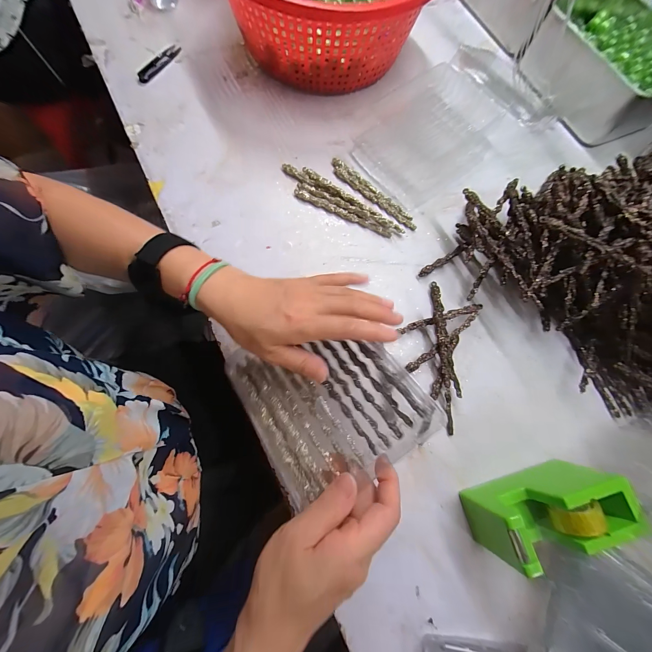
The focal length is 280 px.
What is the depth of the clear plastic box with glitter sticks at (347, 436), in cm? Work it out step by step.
Endpoints: (276, 475), (433, 400)
Real size ≈ 17.1 cm
Size in the image = √((433 − 276)² + (475 − 400)²) = 174 px
Depth = focal length × real size / size in the image = 280 × 17.1 / 174 = 27.5 cm
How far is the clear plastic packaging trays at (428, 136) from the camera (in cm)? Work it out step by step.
Endpoints: (475, 83), (377, 184)
Real size ≈ 22.1 cm
Size in the image = √((475 − 377)² + (184 − 83)²) = 141 px
Depth = focal length × real size / size in the image = 280 × 22.1 / 141 = 43.9 cm
